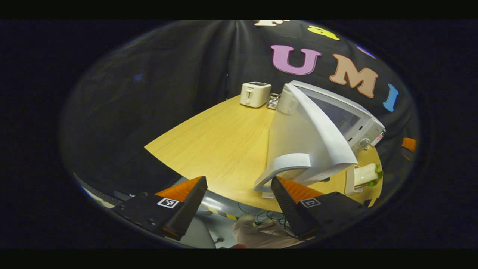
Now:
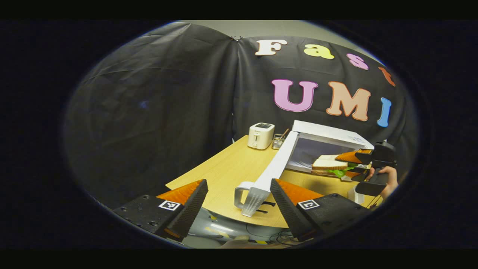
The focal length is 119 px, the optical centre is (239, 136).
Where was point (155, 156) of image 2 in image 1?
[140, 116]
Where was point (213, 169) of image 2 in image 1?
[197, 126]
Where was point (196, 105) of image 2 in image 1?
[186, 63]
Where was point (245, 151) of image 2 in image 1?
[236, 108]
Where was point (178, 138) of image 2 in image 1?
[165, 96]
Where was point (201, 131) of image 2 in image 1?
[190, 89]
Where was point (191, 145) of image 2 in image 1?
[178, 104]
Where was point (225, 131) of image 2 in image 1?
[217, 90]
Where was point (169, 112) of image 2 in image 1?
[155, 70]
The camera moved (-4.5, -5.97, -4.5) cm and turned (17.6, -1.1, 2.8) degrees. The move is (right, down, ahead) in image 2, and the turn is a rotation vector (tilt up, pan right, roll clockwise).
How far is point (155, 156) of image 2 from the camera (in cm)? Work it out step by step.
Same point in image 1: (140, 116)
Lens distortion: too large to triangulate
Depth ≈ 46.3 cm
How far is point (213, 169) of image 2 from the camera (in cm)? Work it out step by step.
Same point in image 1: (197, 126)
Lens distortion: too large to triangulate
Depth ≈ 52.8 cm
